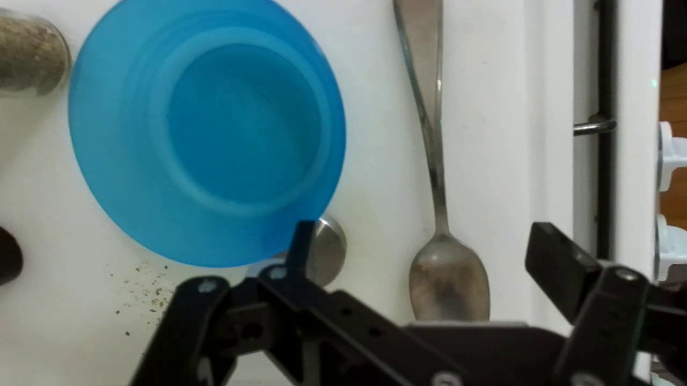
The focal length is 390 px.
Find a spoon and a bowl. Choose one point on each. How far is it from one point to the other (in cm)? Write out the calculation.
Spoon: at (449, 282), depth ≈ 19.6 cm
Bowl: at (208, 121), depth ≈ 20.9 cm
Difference across the image ≈ 15.0 cm
Depth difference = 20.9 − 19.6 = 1.3 cm
Total distance = √(difference across the image² + depth difference²) = √(15.0² + 1.3²) = 15.1 cm
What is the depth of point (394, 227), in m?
0.21
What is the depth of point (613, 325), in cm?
8.7
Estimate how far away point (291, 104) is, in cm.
20.3
